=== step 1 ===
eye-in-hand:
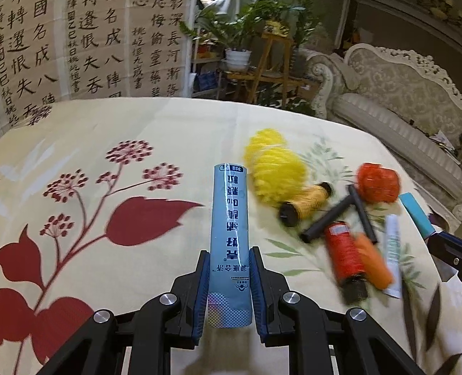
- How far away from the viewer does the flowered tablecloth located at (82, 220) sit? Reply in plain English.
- The z-distance from the camera to the flowered tablecloth located at (82, 220) is 0.16 meters.
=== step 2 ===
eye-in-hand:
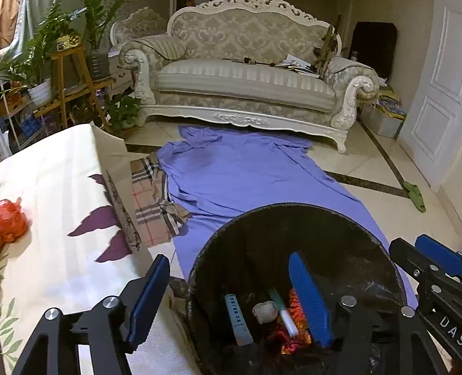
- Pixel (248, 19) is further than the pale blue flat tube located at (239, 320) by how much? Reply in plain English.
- Pixel (248, 19) is more remote from the camera than the pale blue flat tube located at (239, 320) by 1.29 meters.
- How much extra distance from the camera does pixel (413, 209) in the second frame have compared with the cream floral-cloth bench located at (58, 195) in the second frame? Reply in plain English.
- Pixel (413, 209) in the second frame is more remote from the camera than the cream floral-cloth bench located at (58, 195) in the second frame by 0.97 meters.
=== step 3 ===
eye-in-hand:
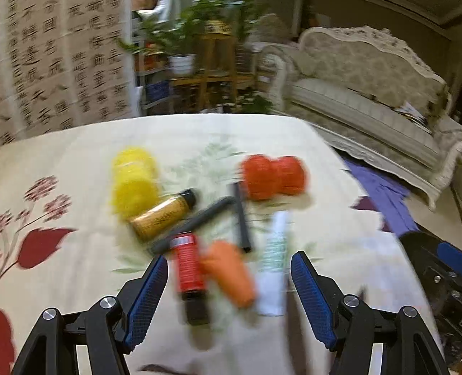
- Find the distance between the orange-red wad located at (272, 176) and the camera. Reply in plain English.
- The scene depth at the orange-red wad located at (272, 176) is 0.22 meters.
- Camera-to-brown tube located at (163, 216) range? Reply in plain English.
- Looking through the camera, the brown tube located at (163, 216) is about 0.19 meters away.
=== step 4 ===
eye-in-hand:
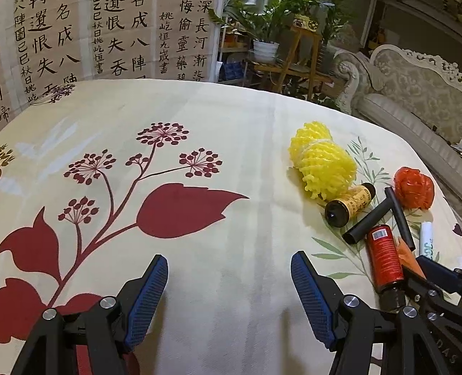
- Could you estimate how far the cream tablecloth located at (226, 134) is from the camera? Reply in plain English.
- The distance between the lens and the cream tablecloth located at (226, 134) is 0.25 meters.
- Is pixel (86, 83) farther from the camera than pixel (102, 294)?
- Yep.
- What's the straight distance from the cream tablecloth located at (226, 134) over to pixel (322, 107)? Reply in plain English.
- In the real scene, the cream tablecloth located at (226, 134) and pixel (322, 107) are separated by 0.23 meters, point to point.
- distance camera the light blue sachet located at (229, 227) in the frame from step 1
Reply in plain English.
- Seen from the camera, the light blue sachet located at (229, 227) in the frame from step 1 lies at a depth of 0.11 meters.
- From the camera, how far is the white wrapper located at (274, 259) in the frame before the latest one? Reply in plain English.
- The distance between the lens and the white wrapper located at (274, 259) in the frame before the latest one is 0.17 meters.
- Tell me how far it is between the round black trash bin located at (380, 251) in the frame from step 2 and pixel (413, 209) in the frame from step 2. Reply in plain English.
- The estimated distance from pixel (413, 209) in the frame from step 2 to the round black trash bin located at (380, 251) in the frame from step 2 is 1.43 meters.
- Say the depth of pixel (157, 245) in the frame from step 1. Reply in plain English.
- The camera is separated from pixel (157, 245) in the frame from step 1 by 0.16 meters.
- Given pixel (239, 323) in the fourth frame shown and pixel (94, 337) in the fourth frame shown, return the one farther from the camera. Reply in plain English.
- Of pixel (239, 323) in the fourth frame shown and pixel (94, 337) in the fourth frame shown, the more remote from the camera is pixel (239, 323) in the fourth frame shown.
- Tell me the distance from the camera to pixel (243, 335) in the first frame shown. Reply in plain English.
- Looking through the camera, pixel (243, 335) in the first frame shown is about 0.12 meters away.
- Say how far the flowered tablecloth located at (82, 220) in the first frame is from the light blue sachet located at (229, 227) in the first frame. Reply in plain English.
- The segment joining the flowered tablecloth located at (82, 220) in the first frame and the light blue sachet located at (229, 227) in the first frame has a length of 0.14 meters.
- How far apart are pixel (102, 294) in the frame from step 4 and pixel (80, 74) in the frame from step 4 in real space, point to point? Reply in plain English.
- A straight line from pixel (102, 294) in the frame from step 4 to pixel (80, 74) in the frame from step 4 would be 0.90 meters long.
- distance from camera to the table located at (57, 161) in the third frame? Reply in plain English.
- The table located at (57, 161) in the third frame sits 0.27 meters from the camera.
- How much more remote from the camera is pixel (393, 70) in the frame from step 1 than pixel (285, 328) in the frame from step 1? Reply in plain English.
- Depth-wise, pixel (393, 70) in the frame from step 1 exceeds pixel (285, 328) in the frame from step 1 by 1.39 meters.
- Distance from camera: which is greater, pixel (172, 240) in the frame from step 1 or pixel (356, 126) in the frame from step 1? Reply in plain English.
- Of pixel (172, 240) in the frame from step 1 and pixel (356, 126) in the frame from step 1, the more distant from the viewpoint is pixel (356, 126) in the frame from step 1.
